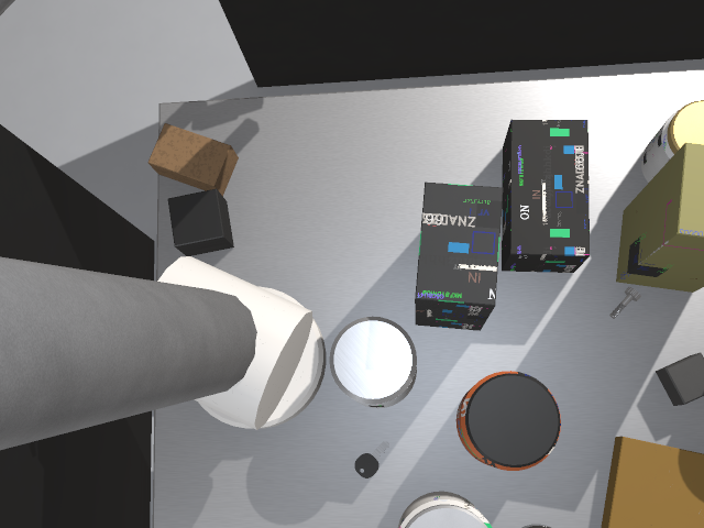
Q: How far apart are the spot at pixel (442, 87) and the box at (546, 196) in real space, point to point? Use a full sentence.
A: Measured point to point, the spot at pixel (442, 87) and the box at (546, 196) are 7.2 inches apart.
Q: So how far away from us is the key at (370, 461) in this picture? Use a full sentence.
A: Judging by eye, the key at (370, 461) is 32.2 inches from the camera.
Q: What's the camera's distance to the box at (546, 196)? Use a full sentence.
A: The distance between the lens and the box at (546, 196) is 30.7 inches.
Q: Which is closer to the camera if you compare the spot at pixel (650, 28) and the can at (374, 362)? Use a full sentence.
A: Of the spot at pixel (650, 28) and the can at (374, 362), the lower depth value goes to the can at (374, 362).
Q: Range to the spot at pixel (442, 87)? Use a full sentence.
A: The distance from the camera to the spot at pixel (442, 87) is 35.0 inches.
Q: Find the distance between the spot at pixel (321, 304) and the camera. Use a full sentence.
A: The distance between the lens and the spot at pixel (321, 304) is 33.7 inches.
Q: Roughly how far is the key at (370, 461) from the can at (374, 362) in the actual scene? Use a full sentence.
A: From the key at (370, 461) to the can at (374, 362) it is 5.3 inches.
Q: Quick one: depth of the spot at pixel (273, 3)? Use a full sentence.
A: From where the picture was taken, the spot at pixel (273, 3) is about 51.5 inches away.
